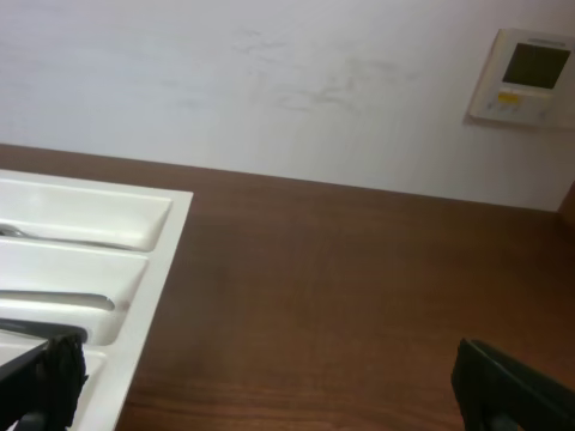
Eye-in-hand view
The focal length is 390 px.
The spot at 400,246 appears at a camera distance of 52 cm.
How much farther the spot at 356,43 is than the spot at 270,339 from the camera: 20 cm.
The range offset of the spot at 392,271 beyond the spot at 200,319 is 12 cm.
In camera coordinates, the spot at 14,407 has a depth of 7 cm.
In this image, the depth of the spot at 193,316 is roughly 35 cm.
